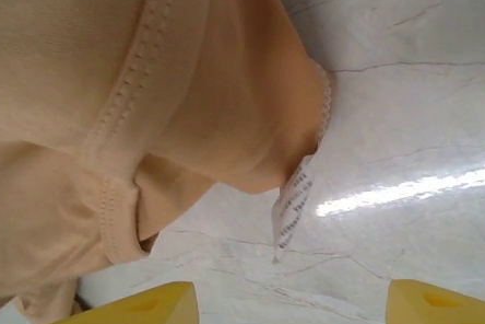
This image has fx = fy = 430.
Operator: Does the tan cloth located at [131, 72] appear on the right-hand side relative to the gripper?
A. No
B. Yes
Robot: A
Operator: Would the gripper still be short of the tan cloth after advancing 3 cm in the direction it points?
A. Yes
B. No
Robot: B
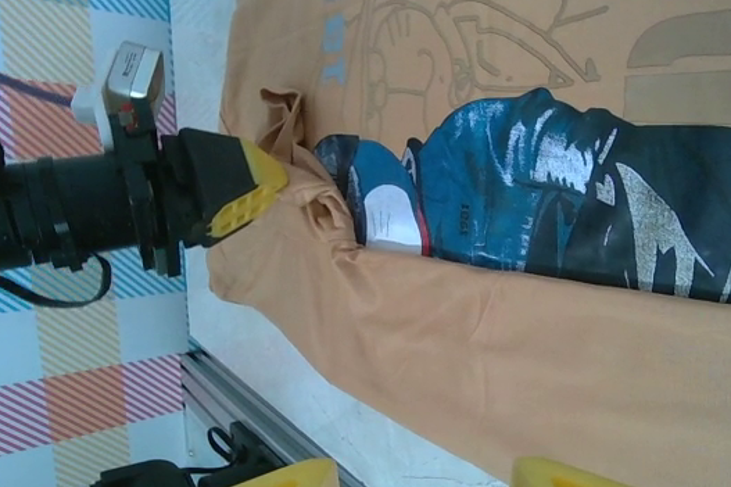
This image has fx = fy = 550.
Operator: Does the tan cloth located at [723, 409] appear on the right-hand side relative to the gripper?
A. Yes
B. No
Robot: A
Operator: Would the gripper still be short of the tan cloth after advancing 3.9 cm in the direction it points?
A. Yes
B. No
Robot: A
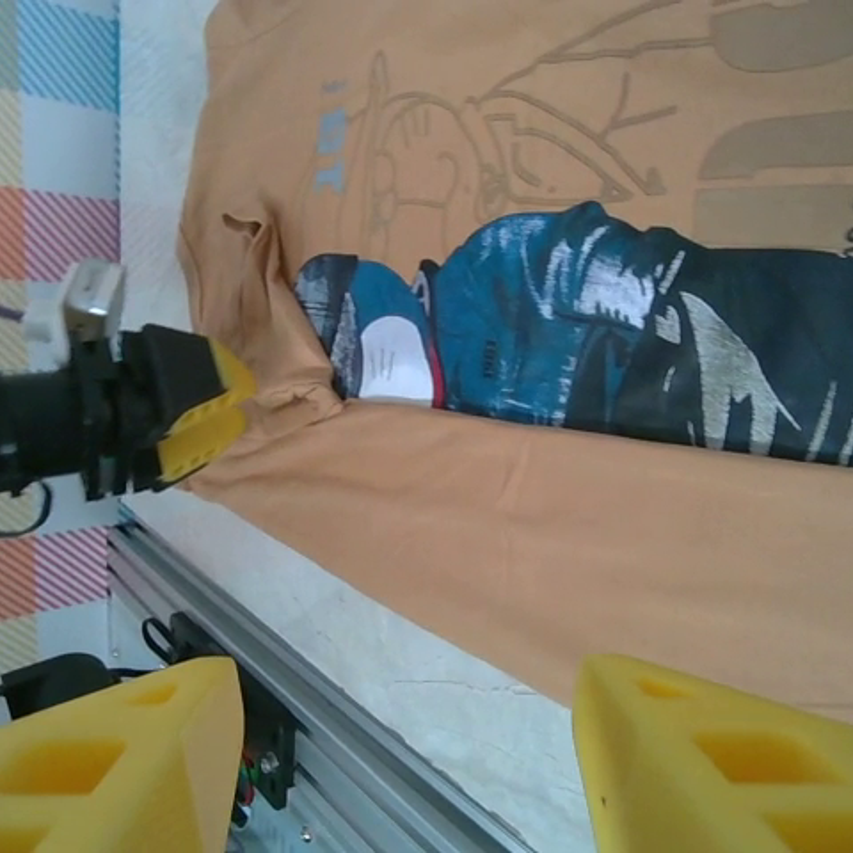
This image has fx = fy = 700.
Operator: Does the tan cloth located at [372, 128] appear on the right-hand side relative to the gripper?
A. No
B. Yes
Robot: A
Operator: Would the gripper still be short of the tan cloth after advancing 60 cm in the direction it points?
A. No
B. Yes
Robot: A
